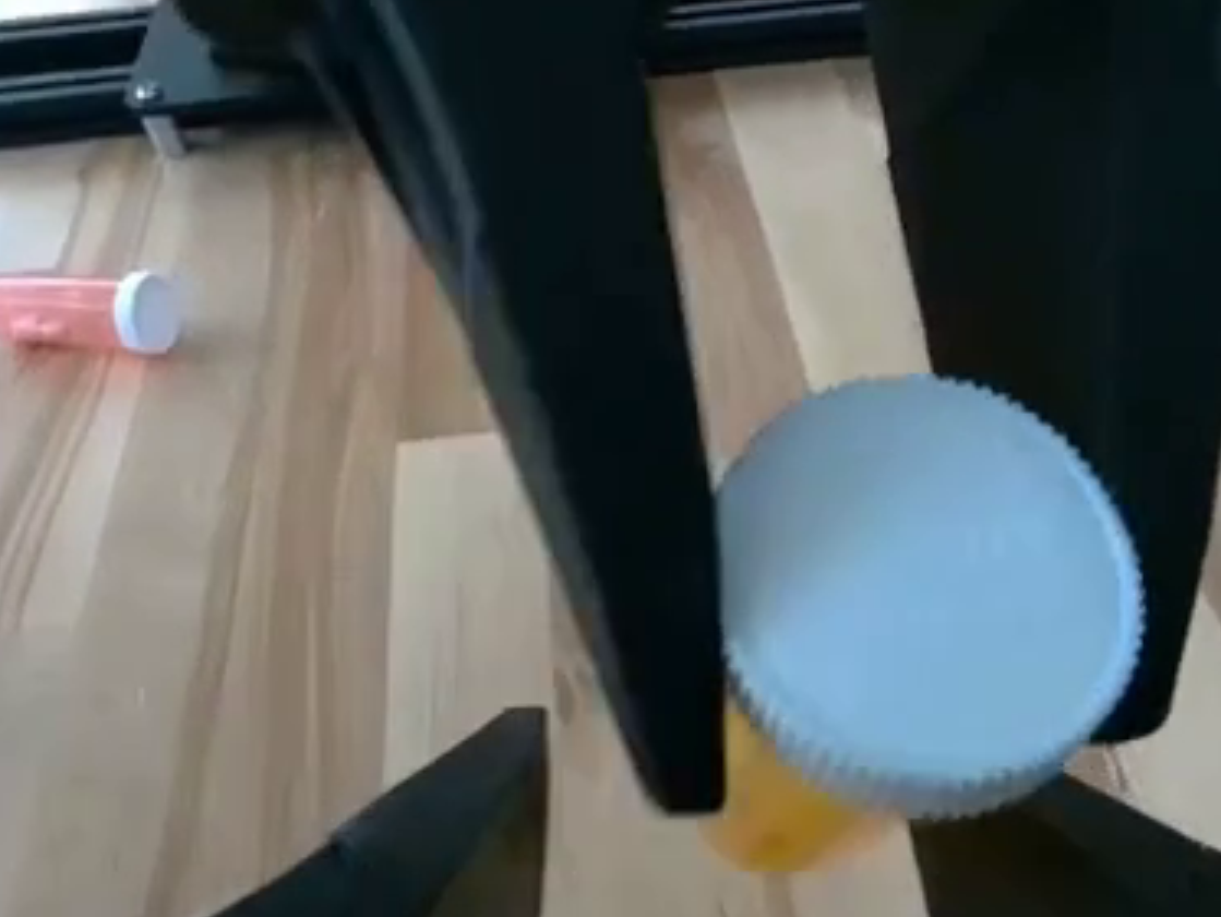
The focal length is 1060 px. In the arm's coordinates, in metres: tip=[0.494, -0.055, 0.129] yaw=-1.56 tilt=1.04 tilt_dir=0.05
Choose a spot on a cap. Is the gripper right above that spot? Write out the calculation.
Cap: at (937, 594)
Going straight down, the gripper lands at: (749, 763)
Gap right in the image ≈ 0.011 m
Gap up in the image ≈ -0.013 m (measured parallel to the ground, though from here the point appears above the landing spot)
Image right, in the arm's axes = (cos(yaw), sin(yaw)) = (cos(-1.56), sin(-1.56)) = (0.011, -1.000)
Image up, in the arm's axes = (-sin(yaw), cos(yaw)) = (1.000, 0.011)
Move = gap right · image right + gap up · image up = 0.011 · (0.011, -1.000) + (-0.013) · (1.000, 0.011) = (-0.013, -0.011) m
Goal = tip + move = (0.494, -0.055) + (-0.013, -0.011) = (0.481, -0.066) m
Distance to move = √((-0.013)² + (-0.011)²) = 0.017 m
Lined up (within 0.02 m)? 0.017 < 0.02, so yes
